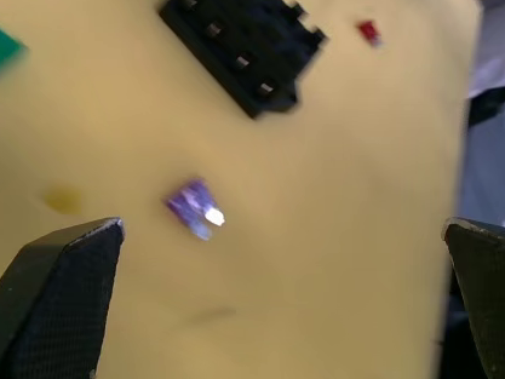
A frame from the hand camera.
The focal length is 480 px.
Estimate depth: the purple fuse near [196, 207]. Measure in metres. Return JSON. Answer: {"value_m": 0.182}
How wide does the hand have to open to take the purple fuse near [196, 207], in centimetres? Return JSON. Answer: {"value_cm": 2.0}
